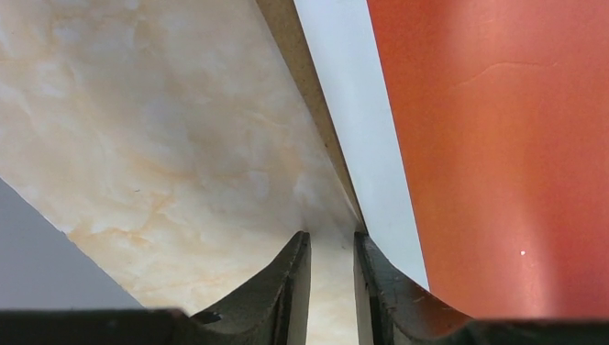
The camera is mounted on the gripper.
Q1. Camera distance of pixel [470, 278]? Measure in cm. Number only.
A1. 14.5

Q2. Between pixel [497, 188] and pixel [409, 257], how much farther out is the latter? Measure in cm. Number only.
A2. 2.4

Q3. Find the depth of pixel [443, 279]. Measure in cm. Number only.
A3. 14.8

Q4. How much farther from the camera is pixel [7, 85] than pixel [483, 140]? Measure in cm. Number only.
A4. 2.4

